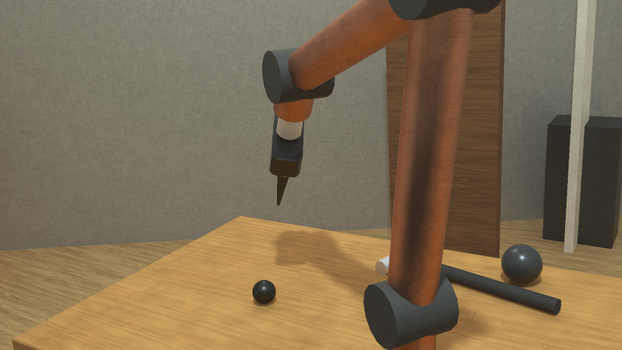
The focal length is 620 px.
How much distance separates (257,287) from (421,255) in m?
0.410

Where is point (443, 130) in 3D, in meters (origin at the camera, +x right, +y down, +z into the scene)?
(0.132, -0.044, 0.619)

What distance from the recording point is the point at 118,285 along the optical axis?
1141 mm

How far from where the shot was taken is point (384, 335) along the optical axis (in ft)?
2.410

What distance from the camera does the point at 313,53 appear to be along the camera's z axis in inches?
31.47

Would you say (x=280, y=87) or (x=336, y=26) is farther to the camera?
(x=280, y=87)

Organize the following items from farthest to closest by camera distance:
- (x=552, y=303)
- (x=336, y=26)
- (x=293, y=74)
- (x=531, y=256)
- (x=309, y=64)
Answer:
(x=531, y=256) > (x=552, y=303) > (x=293, y=74) > (x=309, y=64) > (x=336, y=26)

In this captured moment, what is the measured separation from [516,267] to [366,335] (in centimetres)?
28.5

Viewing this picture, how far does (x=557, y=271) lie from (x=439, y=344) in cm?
31.9

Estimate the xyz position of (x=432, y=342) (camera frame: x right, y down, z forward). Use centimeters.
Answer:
(14.6, 20.1, 74.4)

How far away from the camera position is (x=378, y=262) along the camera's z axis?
111.0 centimetres

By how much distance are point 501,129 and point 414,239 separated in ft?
5.291

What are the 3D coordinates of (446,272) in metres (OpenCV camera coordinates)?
(0.233, 0.167, 1.063)

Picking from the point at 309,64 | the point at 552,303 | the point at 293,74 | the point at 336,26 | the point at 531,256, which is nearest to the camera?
the point at 336,26

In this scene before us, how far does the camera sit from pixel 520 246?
1032 millimetres

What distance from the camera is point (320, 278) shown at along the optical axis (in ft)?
3.658

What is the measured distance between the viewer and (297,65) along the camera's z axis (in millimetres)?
853

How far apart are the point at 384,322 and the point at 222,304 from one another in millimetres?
398

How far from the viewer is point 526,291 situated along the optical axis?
3.181 feet

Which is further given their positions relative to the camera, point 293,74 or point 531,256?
point 531,256

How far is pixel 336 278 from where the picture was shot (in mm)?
1111

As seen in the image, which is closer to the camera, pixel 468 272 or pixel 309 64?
pixel 309 64

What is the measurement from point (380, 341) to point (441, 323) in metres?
0.077
